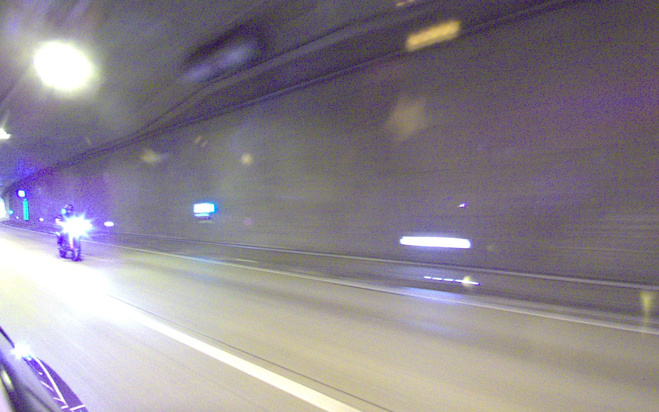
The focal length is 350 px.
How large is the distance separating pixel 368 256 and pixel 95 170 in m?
20.4

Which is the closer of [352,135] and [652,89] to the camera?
[652,89]

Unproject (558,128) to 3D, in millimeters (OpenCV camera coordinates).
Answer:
(3916, -1279, 5977)

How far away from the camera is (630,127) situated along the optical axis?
5.45 meters

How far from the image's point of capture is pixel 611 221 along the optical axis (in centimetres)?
565

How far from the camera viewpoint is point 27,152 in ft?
70.0

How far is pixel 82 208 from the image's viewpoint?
2344cm

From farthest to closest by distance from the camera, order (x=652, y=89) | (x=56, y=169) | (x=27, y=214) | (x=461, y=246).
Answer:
(x=27, y=214) > (x=56, y=169) > (x=461, y=246) > (x=652, y=89)

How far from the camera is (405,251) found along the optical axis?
793 centimetres

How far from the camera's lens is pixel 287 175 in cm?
1028

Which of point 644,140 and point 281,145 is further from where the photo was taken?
point 281,145

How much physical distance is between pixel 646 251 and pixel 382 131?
16.9 feet

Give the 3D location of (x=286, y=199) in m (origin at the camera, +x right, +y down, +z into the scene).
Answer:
(-1.30, -0.21, 10.35)

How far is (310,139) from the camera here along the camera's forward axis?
958 cm

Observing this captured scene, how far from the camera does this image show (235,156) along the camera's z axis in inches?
468

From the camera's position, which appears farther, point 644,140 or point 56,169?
point 56,169

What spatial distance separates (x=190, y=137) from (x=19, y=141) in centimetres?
1180

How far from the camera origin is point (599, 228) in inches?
226

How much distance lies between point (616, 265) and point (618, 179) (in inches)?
52.6

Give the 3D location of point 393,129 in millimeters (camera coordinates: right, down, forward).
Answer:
(1470, -1703, 7981)

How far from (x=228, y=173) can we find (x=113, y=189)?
1140 centimetres

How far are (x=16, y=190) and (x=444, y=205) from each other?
57722 mm

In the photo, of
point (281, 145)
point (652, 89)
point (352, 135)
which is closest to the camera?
point (652, 89)
